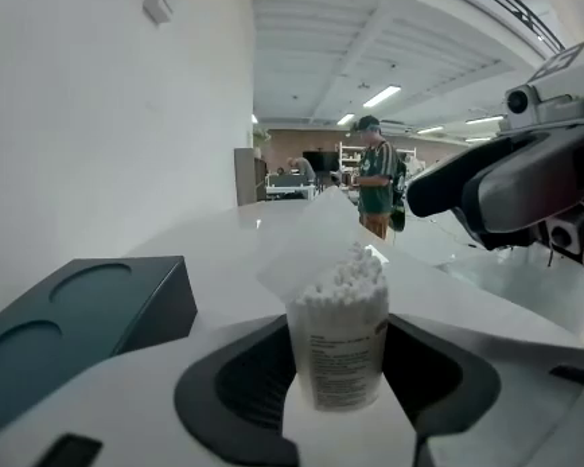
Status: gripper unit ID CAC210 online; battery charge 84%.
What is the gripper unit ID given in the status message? The gripper unit ID is CAC210.
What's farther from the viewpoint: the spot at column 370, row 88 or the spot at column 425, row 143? the spot at column 425, row 143
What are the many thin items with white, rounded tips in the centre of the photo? Cotton swabs
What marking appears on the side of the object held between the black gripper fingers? Lines of small printed text
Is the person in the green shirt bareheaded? No, the person in the green shirt is wearing a cap.
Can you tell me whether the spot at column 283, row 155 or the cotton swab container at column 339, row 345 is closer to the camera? the cotton swab container at column 339, row 345
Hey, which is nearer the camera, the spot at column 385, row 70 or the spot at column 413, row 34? the spot at column 413, row 34
